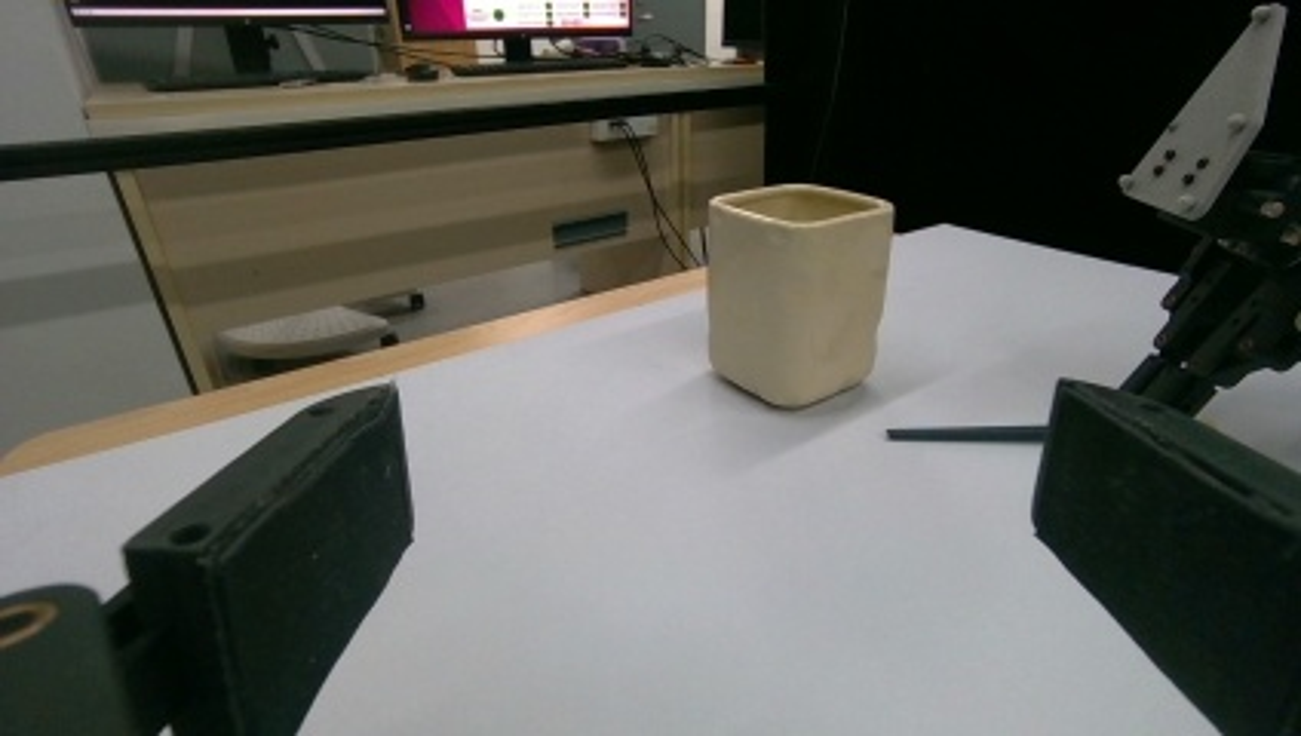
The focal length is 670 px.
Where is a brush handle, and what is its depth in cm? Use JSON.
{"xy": [965, 433], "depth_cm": 34.3}
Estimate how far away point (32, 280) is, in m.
1.09
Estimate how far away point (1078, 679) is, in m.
0.21
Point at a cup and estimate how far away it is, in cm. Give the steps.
Pixel: (799, 292)
Opposite edges: (707, 297), (885, 297)
Size in the image = 885 - 707 = 178 px
Real size ≈ 9.8 cm
Depth = focal length * real size / size in the image = 670 * 9.8 / 178 = 36.9 cm
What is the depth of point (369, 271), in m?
1.44
